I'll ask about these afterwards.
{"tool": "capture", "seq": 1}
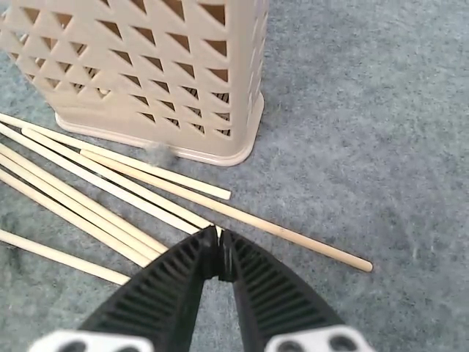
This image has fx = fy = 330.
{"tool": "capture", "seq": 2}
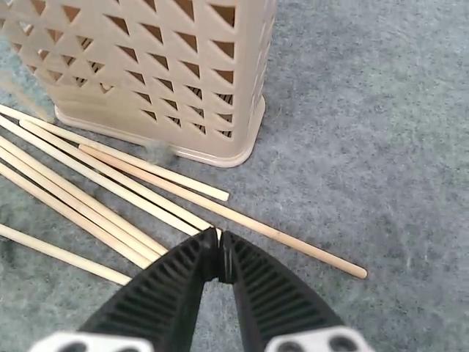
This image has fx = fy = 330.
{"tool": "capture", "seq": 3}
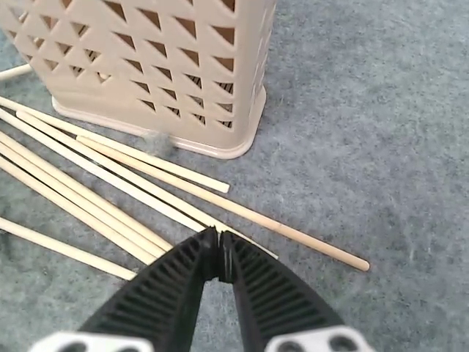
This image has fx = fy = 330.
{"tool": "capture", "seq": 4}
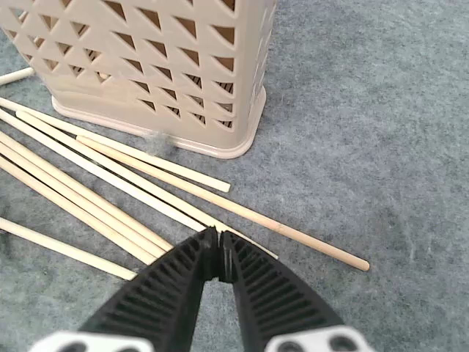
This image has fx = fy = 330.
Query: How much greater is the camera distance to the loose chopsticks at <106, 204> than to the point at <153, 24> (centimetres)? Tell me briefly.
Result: By about 5 cm.
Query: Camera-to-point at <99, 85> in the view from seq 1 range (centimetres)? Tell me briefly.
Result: 18 cm from the camera.
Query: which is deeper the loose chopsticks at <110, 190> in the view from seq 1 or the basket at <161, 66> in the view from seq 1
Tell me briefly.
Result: The loose chopsticks are further.
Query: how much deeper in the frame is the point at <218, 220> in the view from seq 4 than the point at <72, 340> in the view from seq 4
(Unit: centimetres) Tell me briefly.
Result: The gap is 12 cm.
